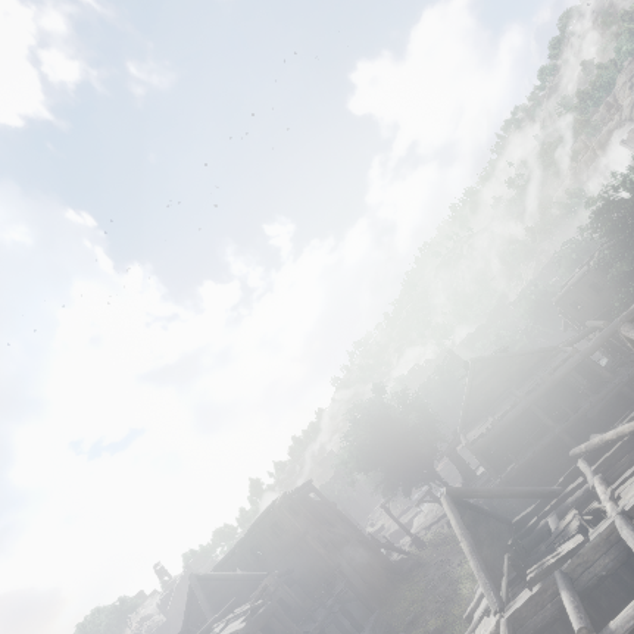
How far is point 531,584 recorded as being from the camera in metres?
13.7

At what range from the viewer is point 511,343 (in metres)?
80.4

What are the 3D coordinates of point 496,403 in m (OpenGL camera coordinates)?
(11.87, -5.86, -31.91)

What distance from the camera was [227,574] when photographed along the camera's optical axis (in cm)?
2824

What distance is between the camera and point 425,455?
41.4 m

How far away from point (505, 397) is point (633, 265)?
12.5m

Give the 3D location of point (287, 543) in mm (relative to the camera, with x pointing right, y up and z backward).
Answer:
(-2095, -15734, -32259)

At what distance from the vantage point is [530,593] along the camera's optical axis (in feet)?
45.1

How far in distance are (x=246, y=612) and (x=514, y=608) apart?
40.5ft

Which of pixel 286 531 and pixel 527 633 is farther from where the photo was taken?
pixel 286 531

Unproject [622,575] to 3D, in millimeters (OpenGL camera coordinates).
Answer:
(8039, -6865, -12754)

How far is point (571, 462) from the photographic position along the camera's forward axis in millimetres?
29788

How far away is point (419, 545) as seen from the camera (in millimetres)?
39697

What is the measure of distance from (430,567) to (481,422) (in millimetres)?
11150

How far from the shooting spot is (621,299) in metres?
33.2

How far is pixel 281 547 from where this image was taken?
3233cm

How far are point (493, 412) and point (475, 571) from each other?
1652cm

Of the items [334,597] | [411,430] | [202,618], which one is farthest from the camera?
[411,430]

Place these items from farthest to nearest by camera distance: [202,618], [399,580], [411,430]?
1. [411,430]
2. [399,580]
3. [202,618]

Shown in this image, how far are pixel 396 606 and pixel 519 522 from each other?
13112 mm

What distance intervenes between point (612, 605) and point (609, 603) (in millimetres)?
68

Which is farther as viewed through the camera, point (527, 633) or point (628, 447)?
point (628, 447)

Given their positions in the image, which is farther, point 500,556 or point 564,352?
point 564,352
